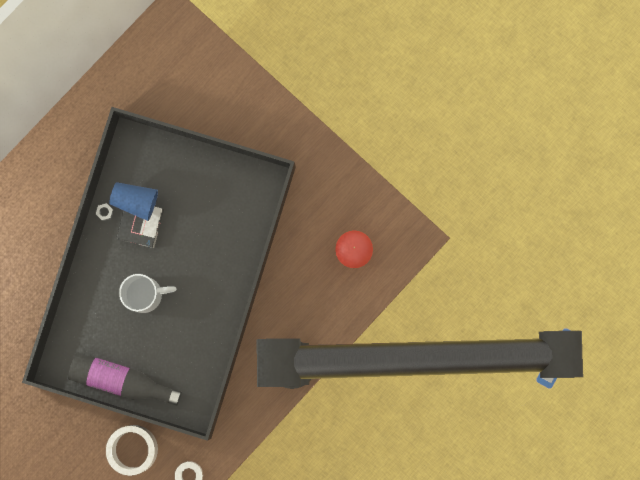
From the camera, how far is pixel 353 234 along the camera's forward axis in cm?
276.8

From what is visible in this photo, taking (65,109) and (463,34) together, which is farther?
(463,34)

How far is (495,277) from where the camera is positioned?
11.654 ft

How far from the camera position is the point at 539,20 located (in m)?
3.619

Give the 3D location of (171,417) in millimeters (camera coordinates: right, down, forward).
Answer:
(-311, 371, 2796)

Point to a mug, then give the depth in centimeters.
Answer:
(142, 293), 281.9 centimeters

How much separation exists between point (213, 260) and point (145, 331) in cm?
20.7

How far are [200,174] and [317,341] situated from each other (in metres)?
0.434

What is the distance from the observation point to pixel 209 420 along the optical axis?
2.794 metres

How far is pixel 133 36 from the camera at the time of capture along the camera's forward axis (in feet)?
9.456

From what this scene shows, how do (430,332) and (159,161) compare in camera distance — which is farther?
(430,332)

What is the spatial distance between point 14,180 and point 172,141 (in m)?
0.348

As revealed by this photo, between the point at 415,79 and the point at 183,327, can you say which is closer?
the point at 183,327

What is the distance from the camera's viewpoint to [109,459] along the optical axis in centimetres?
274.6

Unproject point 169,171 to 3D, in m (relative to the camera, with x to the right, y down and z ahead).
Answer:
(-0.321, -0.146, 2.848)

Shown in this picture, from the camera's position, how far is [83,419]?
110.34 inches

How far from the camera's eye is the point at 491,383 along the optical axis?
3525mm

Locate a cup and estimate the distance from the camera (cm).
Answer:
[134, 199], 274.9 cm

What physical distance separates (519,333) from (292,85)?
0.901 m
